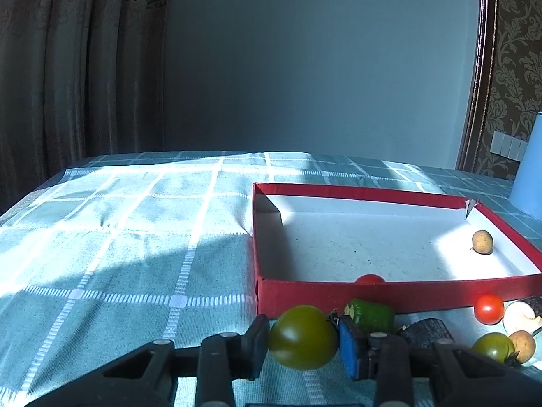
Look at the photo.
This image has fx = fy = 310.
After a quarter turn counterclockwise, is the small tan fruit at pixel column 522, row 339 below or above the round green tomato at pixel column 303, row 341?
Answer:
above
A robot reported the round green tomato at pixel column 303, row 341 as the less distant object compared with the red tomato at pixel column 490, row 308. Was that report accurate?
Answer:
yes
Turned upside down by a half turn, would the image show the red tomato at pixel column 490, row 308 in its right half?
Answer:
no
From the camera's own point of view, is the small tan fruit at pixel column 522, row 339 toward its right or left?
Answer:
right
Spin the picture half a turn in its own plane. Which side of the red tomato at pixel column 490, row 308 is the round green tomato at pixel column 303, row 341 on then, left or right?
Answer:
right
